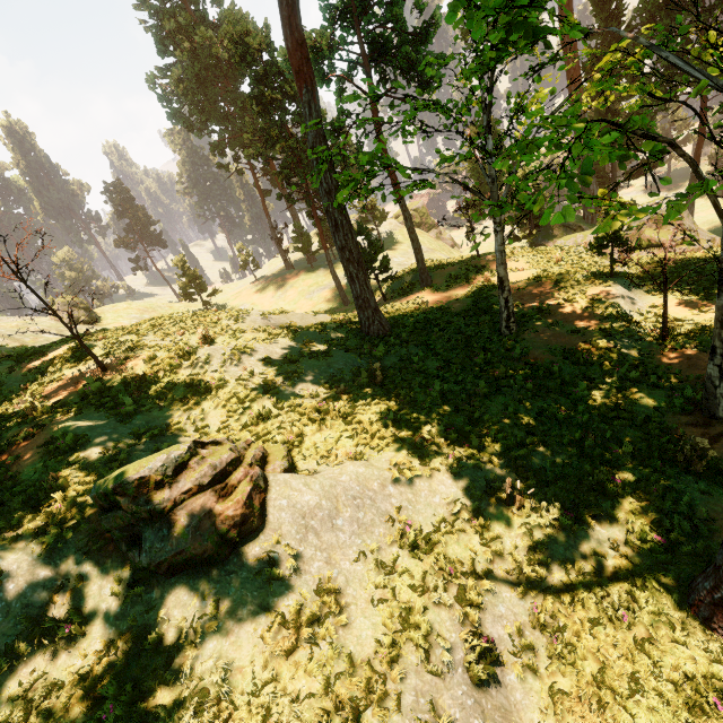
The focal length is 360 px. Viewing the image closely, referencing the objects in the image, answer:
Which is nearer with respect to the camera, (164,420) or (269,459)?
(269,459)

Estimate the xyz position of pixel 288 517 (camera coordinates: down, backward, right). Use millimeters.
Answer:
(3096, -7152, -1442)

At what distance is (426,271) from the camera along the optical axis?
25.0 metres

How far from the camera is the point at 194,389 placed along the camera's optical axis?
11.7 m

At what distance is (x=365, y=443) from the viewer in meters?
9.51

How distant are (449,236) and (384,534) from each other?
6295 centimetres

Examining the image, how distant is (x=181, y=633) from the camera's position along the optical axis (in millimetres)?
5801

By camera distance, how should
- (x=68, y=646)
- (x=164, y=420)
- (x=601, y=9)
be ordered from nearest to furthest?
(x=68, y=646), (x=164, y=420), (x=601, y=9)

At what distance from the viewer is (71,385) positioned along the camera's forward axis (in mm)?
12914

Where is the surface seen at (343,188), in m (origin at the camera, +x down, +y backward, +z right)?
(-5.75, -11.98, -0.58)

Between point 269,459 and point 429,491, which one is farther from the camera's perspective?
point 269,459

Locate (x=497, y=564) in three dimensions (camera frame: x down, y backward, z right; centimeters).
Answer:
(397, -708, 267)

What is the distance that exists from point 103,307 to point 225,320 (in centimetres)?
3903

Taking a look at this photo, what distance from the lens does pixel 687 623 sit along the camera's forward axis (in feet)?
19.5

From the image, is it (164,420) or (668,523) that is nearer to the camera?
(668,523)

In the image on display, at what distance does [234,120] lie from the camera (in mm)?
43688

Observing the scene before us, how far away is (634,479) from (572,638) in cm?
359

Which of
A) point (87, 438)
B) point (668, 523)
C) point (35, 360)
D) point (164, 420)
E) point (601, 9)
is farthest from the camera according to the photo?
point (601, 9)

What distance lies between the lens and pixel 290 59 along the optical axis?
462 inches

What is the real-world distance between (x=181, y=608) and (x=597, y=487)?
327 inches

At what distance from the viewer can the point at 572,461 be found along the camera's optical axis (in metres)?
8.52

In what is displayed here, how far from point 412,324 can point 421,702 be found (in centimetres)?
1316

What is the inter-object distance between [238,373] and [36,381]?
26.8 ft
